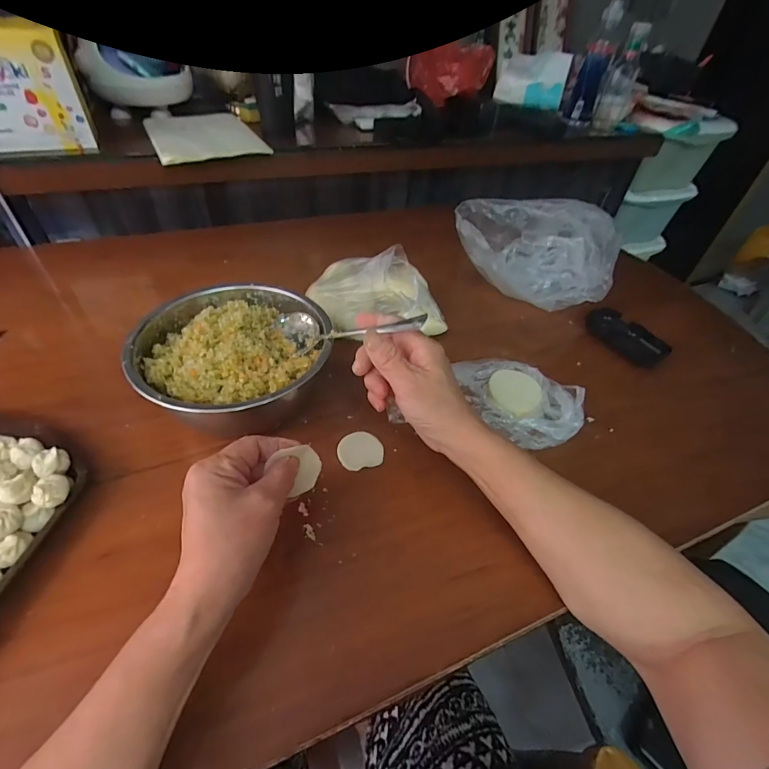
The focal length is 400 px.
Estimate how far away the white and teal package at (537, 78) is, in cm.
94.1
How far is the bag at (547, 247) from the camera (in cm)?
58.8
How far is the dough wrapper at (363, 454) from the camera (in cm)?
40.0
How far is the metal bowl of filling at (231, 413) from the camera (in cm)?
41.6
